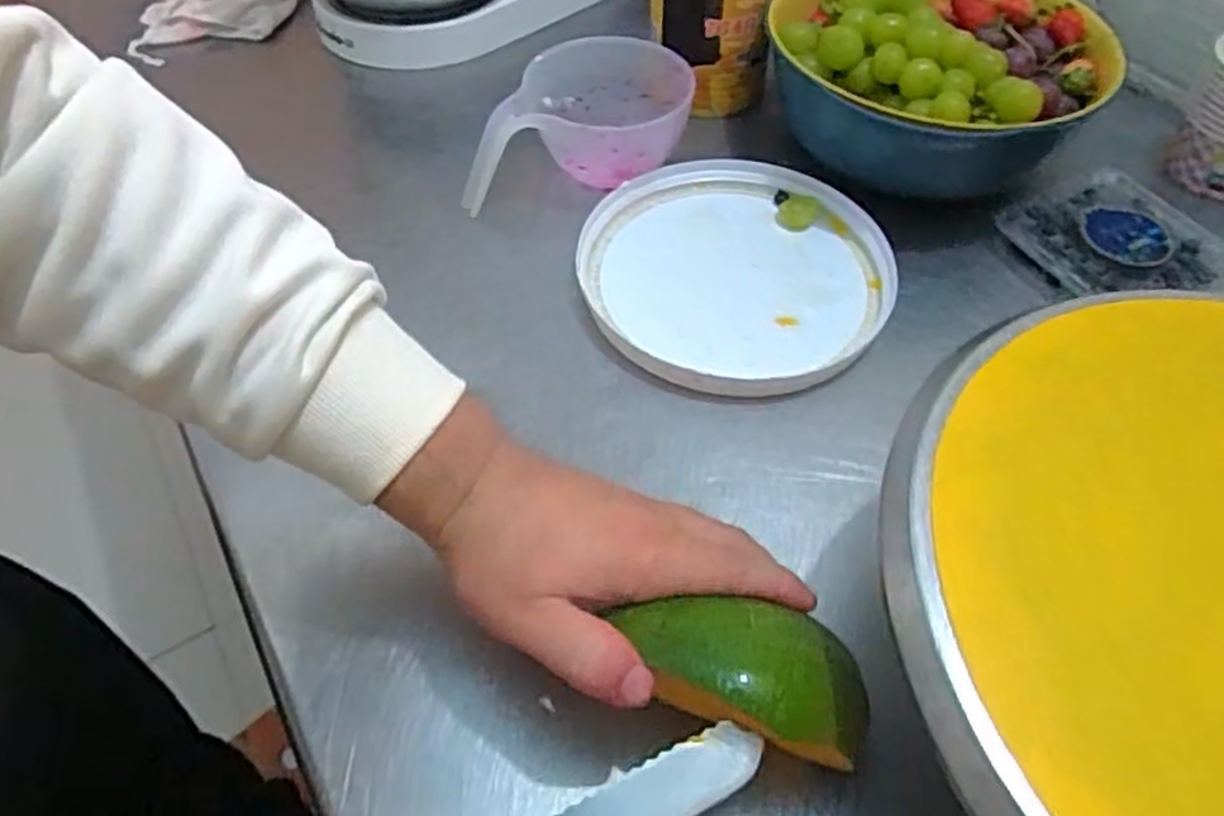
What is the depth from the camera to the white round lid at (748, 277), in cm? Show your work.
Opposite edges: (576, 279), (897, 279)
Actual size across the line of sight ≈ 21.4 cm
Size in the image = 897 - 576 = 321 px
Focal length ≈ 820 px
Depth = focal length * actual size / size in the image = 820 * 21.4 / 321 = 54.7 cm
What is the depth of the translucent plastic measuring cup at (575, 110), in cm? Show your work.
Opposite edges: (480, 139), (693, 97)
Actual size across the line of sight ≈ 16.1 cm
Size in the image = sqrt((693 - 480)^2 + (139 - 97)^2) = 217 px
Depth = focal length * actual size / size in the image = 820 * 16.1 / 217 = 60.8 cm
